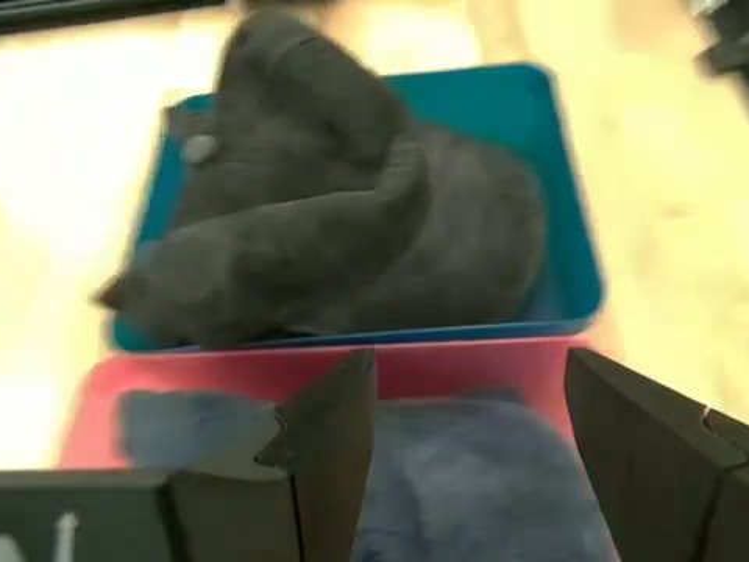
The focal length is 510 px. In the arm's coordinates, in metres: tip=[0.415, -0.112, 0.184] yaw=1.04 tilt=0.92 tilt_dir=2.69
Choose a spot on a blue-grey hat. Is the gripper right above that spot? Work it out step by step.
Blue-grey hat: pixel (456, 475)
Going straight down, the gripper lands at: (482, 488)
Gap right in the picture ≈ -0.010 m
Gap up in the picture ≈ 0.006 m
Picture right, in the arm's axes = (cos(yaw), sin(yaw)) = (cos(1.04), sin(1.04)) = (0.506, 0.862)
Picture up, in the arm's axes = (-sin(yaw), cos(yaw)) = (-0.862, 0.506)
Move = gap right · picture right + gap up · picture up = -0.010 · (0.506, 0.862) + 0.006 · (-0.862, 0.506) = (-0.010, -0.006) m
Goal = tip + move = (0.415, -0.112) + (-0.010, -0.006) = (0.405, -0.118) m
Distance to move = √((-0.010)² + (-0.006)²) = 0.012 m
Lined up (within 0.02 m)? 0.012 < 0.02, so yes
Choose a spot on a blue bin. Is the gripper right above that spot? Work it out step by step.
Blue bin: pixel (573, 220)
Going straight down, the gripper lands at: (482, 488)
Gap right in the picture ≈ 0.059 m
Gap up in the picture ≈ 0.141 m
Picture right, in the arm's axes = (cos(yaw), sin(yaw)) = (cos(1.04), sin(1.04)) = (0.506, 0.862)
Picture up, in the arm's axes = (-sin(yaw), cos(yaw)) = (-0.862, 0.506)
Move = gap right · picture right + gap up · picture up = 0.059 · (0.506, 0.862) + 0.141 · (-0.862, 0.506) = (-0.092, 0.122) m
Goal = tip + move = (0.415, -0.112) + (-0.092, 0.122) = (0.323, 0.010) m
Distance to move = √((-0.092)² + 0.122²) = 0.153 m
Lined up (within 0.02 m)? 0.153 ≥ 0.02, so no
